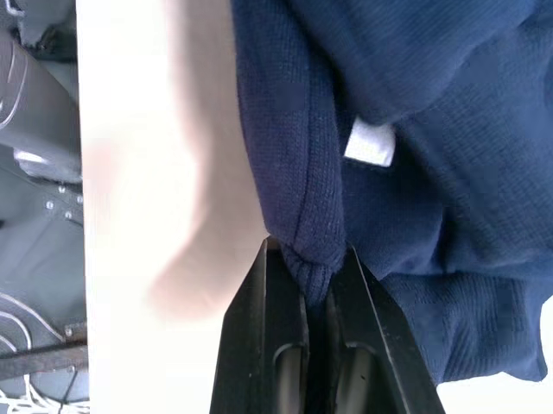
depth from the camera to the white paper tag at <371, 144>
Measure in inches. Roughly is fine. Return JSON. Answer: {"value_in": 3}
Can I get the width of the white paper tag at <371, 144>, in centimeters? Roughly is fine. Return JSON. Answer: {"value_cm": 1}
